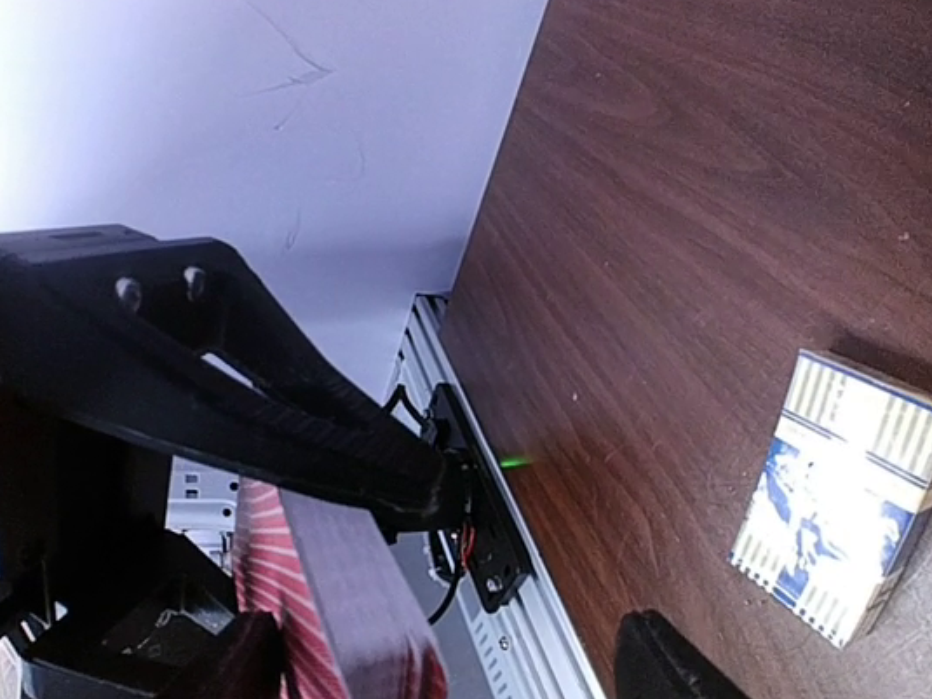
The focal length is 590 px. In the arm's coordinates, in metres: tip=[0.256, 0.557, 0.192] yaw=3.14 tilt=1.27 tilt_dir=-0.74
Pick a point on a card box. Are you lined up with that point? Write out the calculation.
Card box: at (849, 495)
Where the gripper would land if lowered straight down: (879, 543)
Offset right in the image ≈ -0.011 m
Offset up in the image ≈ 0.018 m
Image right, in the arm's axes = (cos(yaw), sin(yaw)) = (cos(3.14), sin(3.14)) = (-1.000, 0.002)
Image up, in the arm's axes = (-sin(yaw), cos(yaw)) = (-0.002, -1.000)
Move = offset right × image right + offset up × image up = -0.011 × (-1.000, 0.002) + 0.018 × (-0.002, -1.000) = (0.011, -0.018) m
Target = tip + move = (0.256, 0.557) + (0.011, -0.018) = (0.267, 0.539) m
Length of the move = √(0.011² + (-0.018)²) = 0.021 m
Lined up (within 0.02 m)? 0.021 ≥ 0.02, so no
